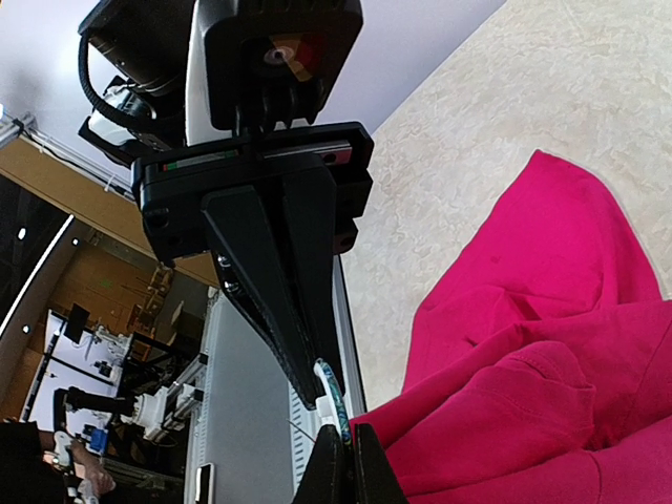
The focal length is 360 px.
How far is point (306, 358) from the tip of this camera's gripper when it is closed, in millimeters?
28

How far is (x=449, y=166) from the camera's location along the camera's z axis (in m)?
0.476

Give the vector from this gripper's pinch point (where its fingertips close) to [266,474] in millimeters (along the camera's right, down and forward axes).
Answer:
(-112, 284, 373)

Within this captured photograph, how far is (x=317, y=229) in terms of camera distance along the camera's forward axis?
0.123 meters

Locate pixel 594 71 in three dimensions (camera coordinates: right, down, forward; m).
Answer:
(0.318, -0.225, 0.325)

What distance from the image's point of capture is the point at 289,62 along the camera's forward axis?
0.075m

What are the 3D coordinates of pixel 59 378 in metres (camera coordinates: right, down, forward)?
(-2.577, 1.159, 2.458)

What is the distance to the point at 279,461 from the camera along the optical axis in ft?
1.503

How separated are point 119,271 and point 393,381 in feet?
18.520

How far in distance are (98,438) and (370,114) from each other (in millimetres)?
3197

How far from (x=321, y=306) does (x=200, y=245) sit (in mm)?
70

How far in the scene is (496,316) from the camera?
286 millimetres

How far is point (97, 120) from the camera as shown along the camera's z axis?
1.102ft

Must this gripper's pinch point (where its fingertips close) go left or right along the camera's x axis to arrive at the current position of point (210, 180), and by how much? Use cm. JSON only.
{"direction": "left", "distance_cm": 4.6}

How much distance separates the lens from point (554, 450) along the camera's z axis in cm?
11.5

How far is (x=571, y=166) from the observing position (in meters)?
0.303

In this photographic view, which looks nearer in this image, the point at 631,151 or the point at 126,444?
the point at 631,151

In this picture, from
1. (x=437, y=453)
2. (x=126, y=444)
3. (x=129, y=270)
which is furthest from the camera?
(x=129, y=270)

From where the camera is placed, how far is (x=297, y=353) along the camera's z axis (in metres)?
0.111

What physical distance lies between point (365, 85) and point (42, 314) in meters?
5.189

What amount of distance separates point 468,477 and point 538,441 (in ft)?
0.122

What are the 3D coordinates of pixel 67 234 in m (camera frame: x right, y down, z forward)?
(-4.085, -0.274, 4.321)

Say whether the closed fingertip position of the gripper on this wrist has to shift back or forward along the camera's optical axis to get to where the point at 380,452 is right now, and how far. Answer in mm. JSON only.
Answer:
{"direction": "back", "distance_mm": 18}

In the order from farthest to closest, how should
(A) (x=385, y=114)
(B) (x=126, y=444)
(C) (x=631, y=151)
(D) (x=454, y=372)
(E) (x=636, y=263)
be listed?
(B) (x=126, y=444) → (A) (x=385, y=114) → (C) (x=631, y=151) → (E) (x=636, y=263) → (D) (x=454, y=372)

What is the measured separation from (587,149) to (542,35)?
272 millimetres

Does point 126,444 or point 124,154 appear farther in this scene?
point 126,444
